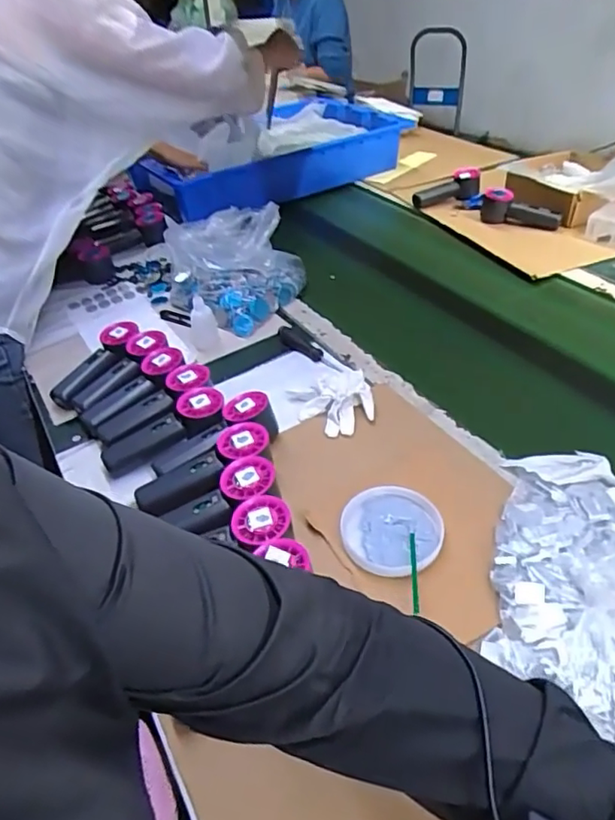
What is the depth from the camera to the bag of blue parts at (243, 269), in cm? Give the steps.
Opposite edges: (171, 269), (305, 269)
Physical span across the line of sight ≈ 22.9 cm
Span in pixels = 305 - 171 = 134 px
Focal length ≈ 570 px
Depth = focal length * physical span / span in pixels = 570 * 22.9 / 134 = 97.4 cm
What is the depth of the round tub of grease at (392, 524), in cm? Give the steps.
Opposite edges: (339, 531), (444, 531)
Physical span across the line of sight ≈ 10.6 cm
Span in pixels = 444 - 339 = 105 px
Depth = focal length * physical span / span in pixels = 570 * 10.6 / 105 = 57.5 cm
